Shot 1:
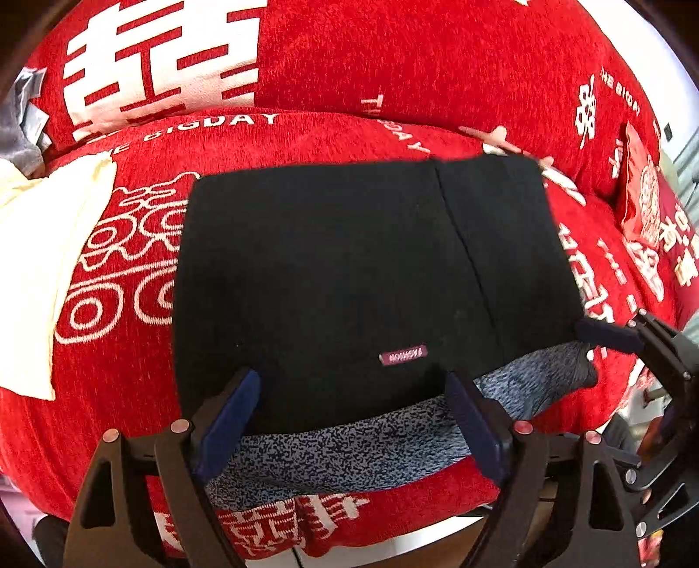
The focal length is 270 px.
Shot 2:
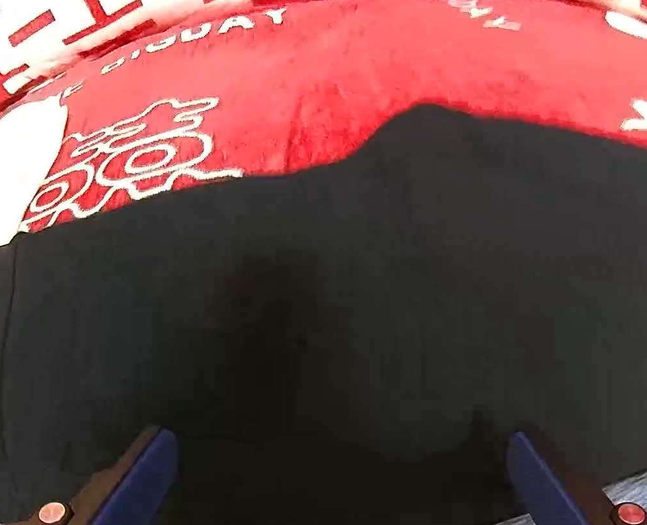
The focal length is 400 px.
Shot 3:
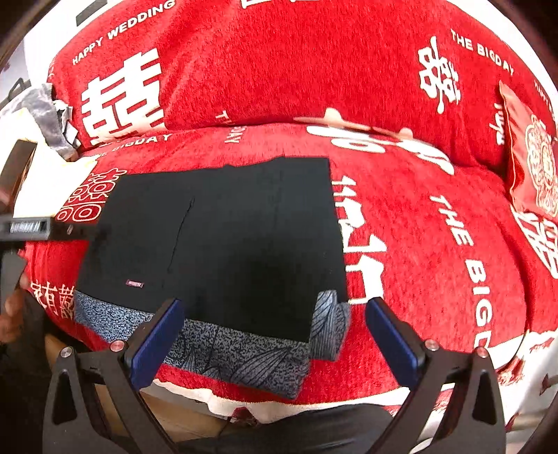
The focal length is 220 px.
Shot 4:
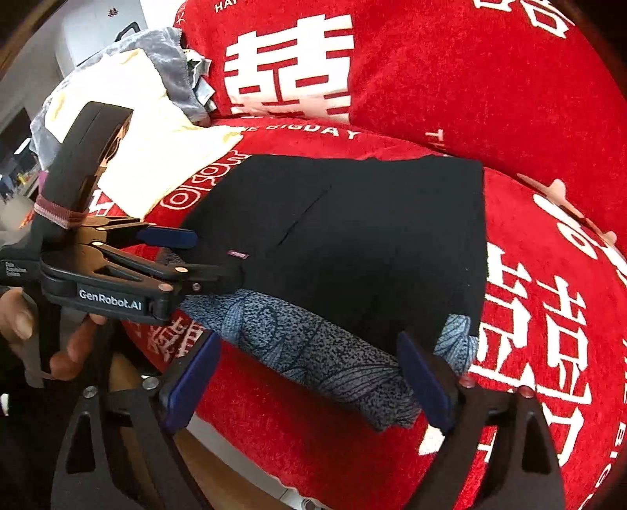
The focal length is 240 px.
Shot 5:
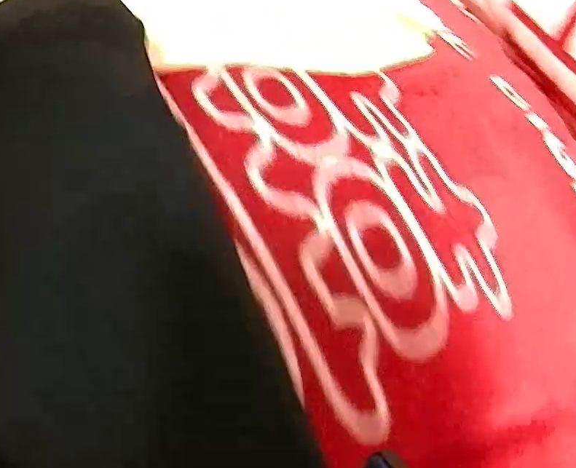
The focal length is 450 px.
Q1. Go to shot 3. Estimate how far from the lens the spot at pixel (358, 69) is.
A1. 321 mm

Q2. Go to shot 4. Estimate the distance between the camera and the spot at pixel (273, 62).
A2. 392 mm

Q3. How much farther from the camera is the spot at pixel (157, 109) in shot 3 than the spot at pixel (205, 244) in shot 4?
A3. 236 mm

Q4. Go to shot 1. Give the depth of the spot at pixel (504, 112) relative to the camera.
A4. 345 mm

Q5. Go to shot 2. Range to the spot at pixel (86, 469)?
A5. 116 mm

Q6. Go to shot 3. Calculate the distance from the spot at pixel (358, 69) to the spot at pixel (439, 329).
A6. 480 mm

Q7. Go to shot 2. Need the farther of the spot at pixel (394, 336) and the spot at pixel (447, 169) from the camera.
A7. the spot at pixel (447, 169)

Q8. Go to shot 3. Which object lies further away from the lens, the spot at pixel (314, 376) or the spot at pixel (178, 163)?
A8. the spot at pixel (178, 163)

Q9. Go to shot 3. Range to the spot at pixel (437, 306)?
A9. 171 mm

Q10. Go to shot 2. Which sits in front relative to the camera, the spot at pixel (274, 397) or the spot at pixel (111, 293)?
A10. the spot at pixel (274, 397)

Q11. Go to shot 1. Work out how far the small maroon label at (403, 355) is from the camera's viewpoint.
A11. 121 mm

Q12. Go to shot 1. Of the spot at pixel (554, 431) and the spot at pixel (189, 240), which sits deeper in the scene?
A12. the spot at pixel (554, 431)

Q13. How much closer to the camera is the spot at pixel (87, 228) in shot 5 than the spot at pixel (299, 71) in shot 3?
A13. 242 mm

